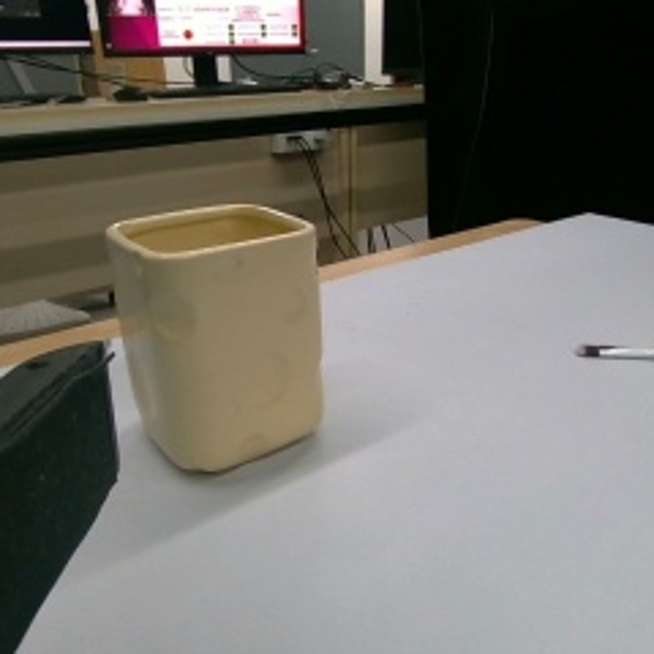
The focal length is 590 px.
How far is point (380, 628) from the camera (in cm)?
20.1
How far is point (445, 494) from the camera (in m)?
0.263
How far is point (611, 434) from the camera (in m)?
0.301
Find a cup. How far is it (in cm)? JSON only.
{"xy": [216, 265], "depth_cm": 24.0}
